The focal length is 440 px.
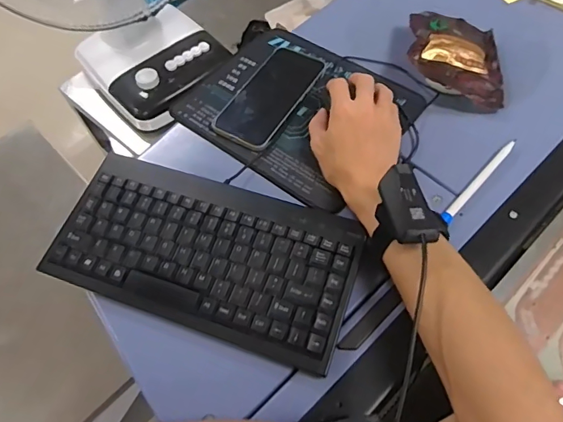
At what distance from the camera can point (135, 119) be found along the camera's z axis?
2.863ft

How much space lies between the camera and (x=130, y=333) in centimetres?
40.4

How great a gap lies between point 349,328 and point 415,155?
0.211 m

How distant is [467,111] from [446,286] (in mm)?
270

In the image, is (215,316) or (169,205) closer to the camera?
(215,316)

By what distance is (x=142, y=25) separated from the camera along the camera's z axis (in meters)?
0.929

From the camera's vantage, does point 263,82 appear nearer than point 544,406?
No

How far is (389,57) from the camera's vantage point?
1.986 feet

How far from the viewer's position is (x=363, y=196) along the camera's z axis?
0.433 meters

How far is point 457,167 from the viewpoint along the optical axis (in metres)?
0.481

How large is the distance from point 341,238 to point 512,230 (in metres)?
0.177

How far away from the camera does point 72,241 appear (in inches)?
17.13

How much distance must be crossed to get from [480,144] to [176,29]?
73.3cm

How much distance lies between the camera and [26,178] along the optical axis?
2.897 feet

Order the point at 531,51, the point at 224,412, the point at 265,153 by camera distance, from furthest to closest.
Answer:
the point at 531,51 → the point at 265,153 → the point at 224,412

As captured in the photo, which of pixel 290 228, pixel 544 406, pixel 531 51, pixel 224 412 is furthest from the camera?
pixel 531 51

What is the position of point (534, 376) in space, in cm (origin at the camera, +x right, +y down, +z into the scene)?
(16.2, 10.6, 28.7)

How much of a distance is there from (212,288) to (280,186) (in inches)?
5.51

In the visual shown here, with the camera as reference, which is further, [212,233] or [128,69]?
[128,69]

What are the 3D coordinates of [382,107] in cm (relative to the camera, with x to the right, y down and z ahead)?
(10.5, -10.9, 46.0)

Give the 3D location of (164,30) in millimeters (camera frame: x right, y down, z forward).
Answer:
(-258, -396, 953)

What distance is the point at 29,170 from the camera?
2.917 feet

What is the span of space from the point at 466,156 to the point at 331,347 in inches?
10.27
